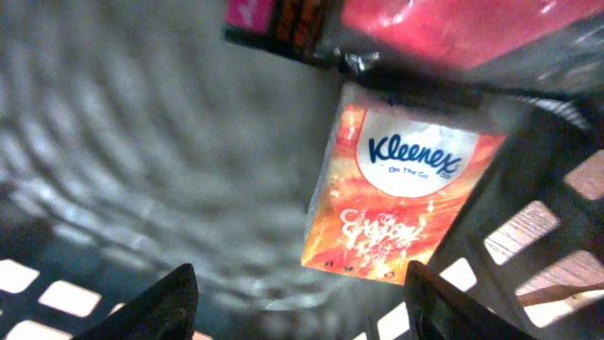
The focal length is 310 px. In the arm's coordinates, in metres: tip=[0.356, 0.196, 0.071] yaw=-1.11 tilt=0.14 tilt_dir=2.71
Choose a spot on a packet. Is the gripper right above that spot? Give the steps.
Packet: at (413, 146)
Going straight down, the gripper lands at: (308, 226)
Error right in the image ≈ 0.032 m
Error up in the image ≈ 0.035 m
Image right, in the arm's axes = (cos(yaw), sin(yaw)) = (cos(-1.11), sin(-1.11)) = (0.445, -0.896)
Image up, in the arm's axes = (-sin(yaw), cos(yaw)) = (0.896, 0.445)
Move = error right × image right + error up × image up = 0.032 × (0.445, -0.896) + 0.035 × (0.896, 0.445) = (0.046, -0.013) m
Target = tip + move = (0.356, 0.196) + (0.046, -0.013) = (0.402, 0.183) m
Distance to move = √(0.046² + (-0.013)²) = 0.048 m
Lined up (within 0.02 m)? 0.048 ≥ 0.02, so no
